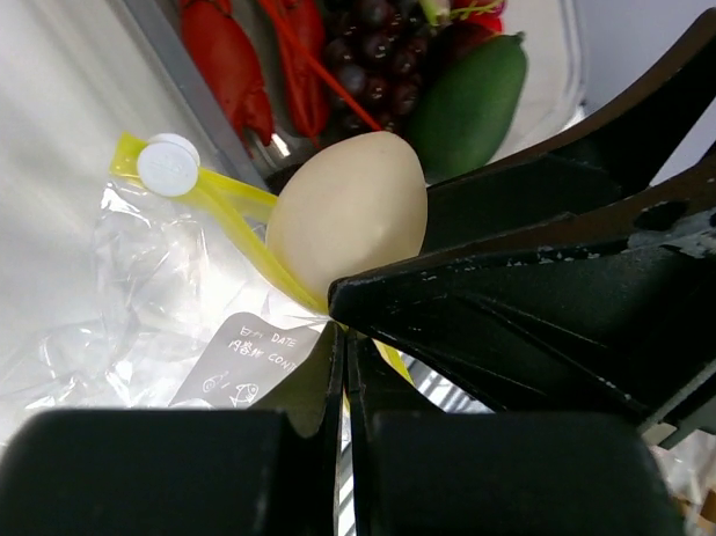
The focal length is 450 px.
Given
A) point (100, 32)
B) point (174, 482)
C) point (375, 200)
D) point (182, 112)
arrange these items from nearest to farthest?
1. point (174, 482)
2. point (375, 200)
3. point (100, 32)
4. point (182, 112)

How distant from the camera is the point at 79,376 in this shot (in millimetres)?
242

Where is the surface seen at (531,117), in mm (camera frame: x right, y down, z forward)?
(135, -118, 353)

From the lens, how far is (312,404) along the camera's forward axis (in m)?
0.078

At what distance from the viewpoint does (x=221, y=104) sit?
0.243 meters

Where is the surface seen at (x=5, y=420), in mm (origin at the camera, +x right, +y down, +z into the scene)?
(-178, 77, 223)

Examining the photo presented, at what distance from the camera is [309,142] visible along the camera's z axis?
0.989 feet

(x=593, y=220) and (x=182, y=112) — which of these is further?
(x=182, y=112)

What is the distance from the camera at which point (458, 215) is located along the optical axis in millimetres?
156

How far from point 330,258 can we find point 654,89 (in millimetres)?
104

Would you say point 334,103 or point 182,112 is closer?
point 182,112

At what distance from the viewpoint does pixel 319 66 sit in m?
0.261

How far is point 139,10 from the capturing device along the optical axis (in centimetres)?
16.1

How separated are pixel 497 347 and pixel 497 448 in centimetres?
8.8

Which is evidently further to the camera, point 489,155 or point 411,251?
point 489,155

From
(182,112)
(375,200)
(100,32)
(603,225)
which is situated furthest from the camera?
(182,112)

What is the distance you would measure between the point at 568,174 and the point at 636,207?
0.180 feet

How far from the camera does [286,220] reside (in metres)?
0.134

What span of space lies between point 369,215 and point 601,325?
6.4cm

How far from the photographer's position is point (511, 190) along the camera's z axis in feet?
0.486

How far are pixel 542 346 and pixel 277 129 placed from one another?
22.8 centimetres

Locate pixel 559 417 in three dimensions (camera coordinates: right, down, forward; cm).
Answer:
(1.5, 1.1, 3.3)
